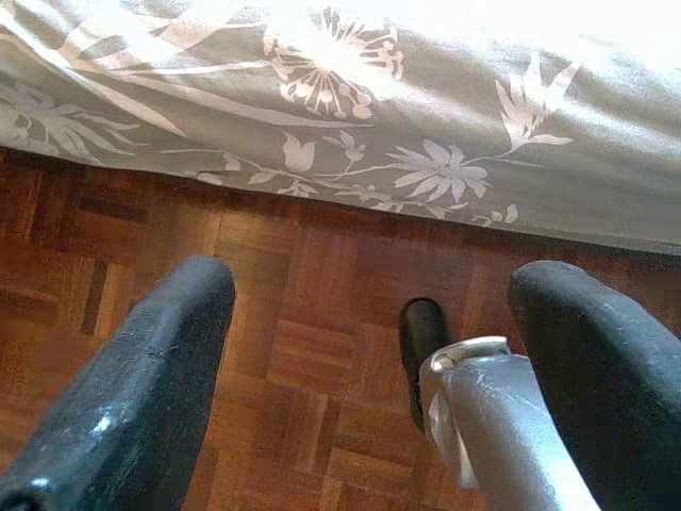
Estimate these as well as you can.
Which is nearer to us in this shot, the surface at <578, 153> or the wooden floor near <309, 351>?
the surface at <578, 153>
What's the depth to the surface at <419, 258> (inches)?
about 26.4 in
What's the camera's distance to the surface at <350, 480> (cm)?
about 68.0 cm
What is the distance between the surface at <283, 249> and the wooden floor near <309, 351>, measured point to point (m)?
about 0.168 m
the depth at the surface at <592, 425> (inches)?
about 2.9 in
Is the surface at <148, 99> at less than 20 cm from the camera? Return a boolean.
false
